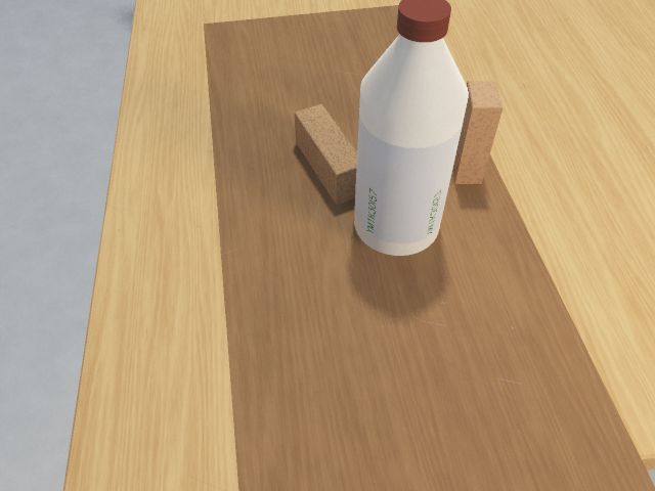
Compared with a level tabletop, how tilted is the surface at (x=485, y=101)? ~1 deg
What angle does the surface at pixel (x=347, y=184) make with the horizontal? ~90 deg
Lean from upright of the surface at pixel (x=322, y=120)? ~90 deg
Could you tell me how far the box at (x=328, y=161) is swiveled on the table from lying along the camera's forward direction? ~25 deg
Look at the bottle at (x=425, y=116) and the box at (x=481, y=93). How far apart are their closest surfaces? ~33mm
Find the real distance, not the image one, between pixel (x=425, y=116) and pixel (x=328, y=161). ~133mm
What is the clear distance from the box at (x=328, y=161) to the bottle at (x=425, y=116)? ~4mm
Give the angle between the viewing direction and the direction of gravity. ~39 deg
